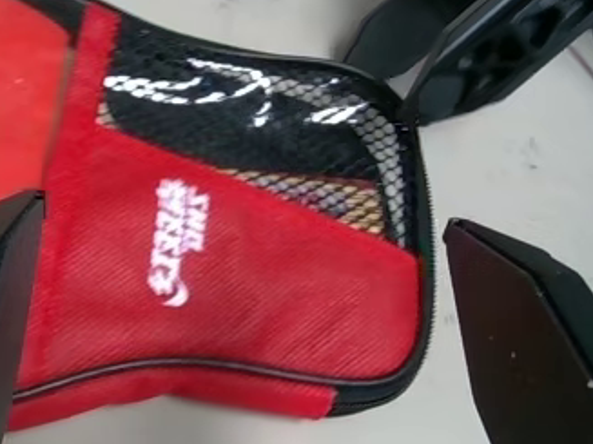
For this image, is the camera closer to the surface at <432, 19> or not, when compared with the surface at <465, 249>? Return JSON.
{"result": false}
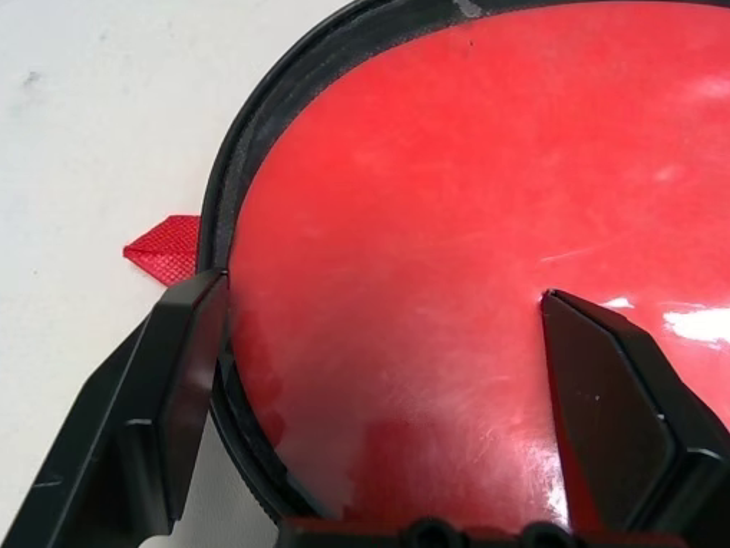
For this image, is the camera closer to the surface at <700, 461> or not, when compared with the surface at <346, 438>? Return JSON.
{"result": true}
